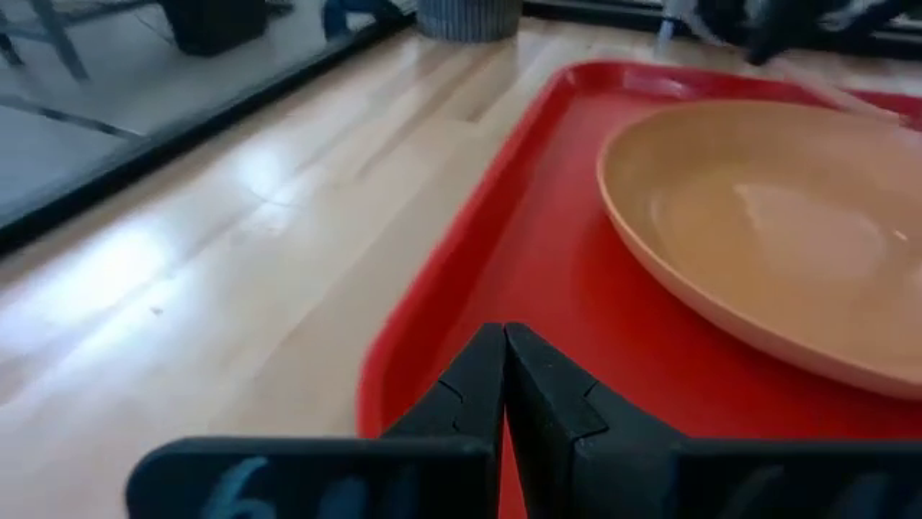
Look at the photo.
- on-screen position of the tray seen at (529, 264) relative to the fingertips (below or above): above
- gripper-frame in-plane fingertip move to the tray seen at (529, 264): 2.4 cm to the right and 3.1 cm down
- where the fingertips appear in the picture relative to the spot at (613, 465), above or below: above
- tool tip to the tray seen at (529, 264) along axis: 14.1 cm
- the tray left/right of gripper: right
